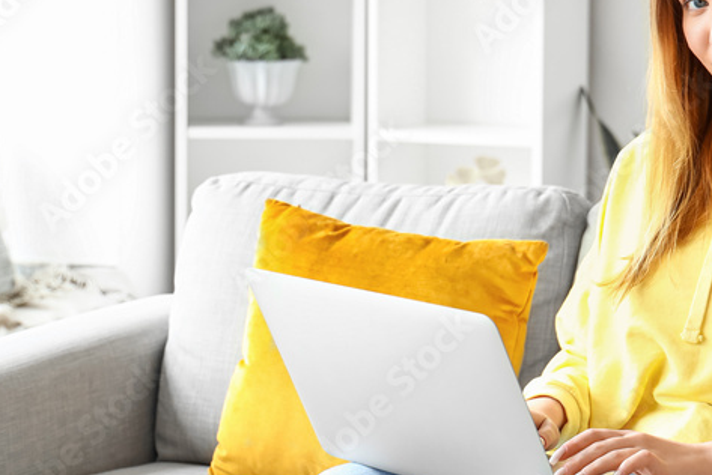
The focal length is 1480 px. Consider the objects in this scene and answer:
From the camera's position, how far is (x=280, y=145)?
3.87 m

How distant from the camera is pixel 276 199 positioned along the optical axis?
228cm

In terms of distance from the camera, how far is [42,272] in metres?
3.28

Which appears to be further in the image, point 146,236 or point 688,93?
point 146,236

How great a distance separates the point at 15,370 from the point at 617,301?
2.85 feet

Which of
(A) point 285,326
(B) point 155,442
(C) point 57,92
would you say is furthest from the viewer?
(C) point 57,92

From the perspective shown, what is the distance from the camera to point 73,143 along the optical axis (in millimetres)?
3480

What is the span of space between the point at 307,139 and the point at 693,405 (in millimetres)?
2302

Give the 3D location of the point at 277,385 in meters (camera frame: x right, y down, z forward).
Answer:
(-0.11, 0.20, 2.02)

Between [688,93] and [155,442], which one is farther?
[155,442]

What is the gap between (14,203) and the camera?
3.52 m

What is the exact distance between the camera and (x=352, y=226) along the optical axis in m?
2.10

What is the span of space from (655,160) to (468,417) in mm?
491

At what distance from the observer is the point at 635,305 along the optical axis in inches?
65.1

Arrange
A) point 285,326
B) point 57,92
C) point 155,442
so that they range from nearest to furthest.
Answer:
point 285,326, point 155,442, point 57,92

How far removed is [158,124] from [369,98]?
52cm

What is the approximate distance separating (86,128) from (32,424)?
1500mm

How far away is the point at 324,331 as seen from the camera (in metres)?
1.47

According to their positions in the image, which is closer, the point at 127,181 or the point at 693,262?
the point at 693,262

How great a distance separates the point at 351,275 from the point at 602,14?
7.15 feet

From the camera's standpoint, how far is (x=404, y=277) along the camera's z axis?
200 cm

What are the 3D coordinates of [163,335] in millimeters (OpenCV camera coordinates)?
(-298, 153, 2335)

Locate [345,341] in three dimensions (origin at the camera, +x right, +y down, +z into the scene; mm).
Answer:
(-10, 102, 1455)
